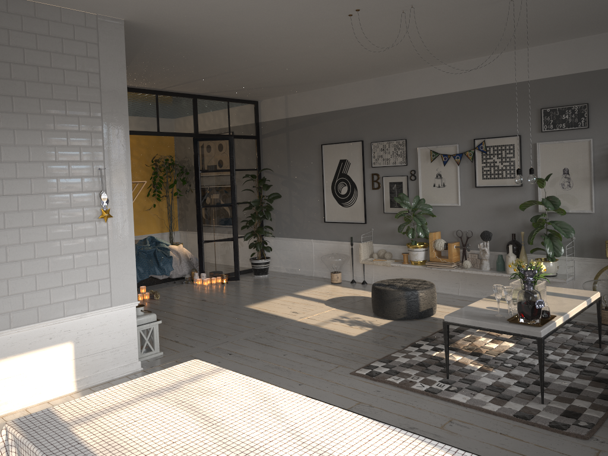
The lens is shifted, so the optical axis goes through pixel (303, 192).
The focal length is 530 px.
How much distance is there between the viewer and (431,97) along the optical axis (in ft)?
22.9

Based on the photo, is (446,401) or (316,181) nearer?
(446,401)

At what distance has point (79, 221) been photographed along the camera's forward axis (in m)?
4.15

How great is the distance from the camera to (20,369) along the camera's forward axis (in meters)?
3.85

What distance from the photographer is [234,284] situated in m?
8.17

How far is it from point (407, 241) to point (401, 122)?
65.3 inches

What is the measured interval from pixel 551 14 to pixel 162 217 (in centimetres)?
829

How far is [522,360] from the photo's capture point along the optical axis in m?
4.34

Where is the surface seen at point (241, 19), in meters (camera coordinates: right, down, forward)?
(-0.55, -1.50, 4.59)

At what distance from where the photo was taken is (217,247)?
8372 millimetres

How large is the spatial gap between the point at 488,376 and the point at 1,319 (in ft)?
11.8

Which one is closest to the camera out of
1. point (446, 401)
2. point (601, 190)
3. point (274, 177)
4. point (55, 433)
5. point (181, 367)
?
point (55, 433)

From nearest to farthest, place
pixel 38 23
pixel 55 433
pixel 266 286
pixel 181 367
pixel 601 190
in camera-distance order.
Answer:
pixel 55 433
pixel 181 367
pixel 38 23
pixel 601 190
pixel 266 286

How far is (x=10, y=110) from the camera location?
12.4 ft

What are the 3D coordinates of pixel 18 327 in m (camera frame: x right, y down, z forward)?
(-2.08, 0.98, 3.82)

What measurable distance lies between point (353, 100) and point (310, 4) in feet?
12.1

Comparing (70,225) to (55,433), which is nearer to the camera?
(55,433)

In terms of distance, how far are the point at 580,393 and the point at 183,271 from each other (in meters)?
6.21

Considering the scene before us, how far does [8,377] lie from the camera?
378 cm

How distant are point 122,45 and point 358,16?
2050 mm

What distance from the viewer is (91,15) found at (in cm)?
425

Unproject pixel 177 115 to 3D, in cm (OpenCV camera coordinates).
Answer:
(-195, -118, 810)

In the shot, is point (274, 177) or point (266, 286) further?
point (274, 177)
